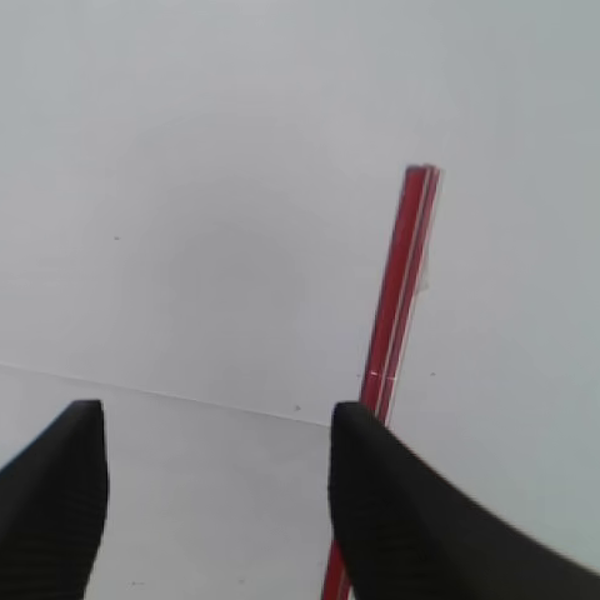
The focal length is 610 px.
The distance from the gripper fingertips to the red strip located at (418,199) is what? 5 in
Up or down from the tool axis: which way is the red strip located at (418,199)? up
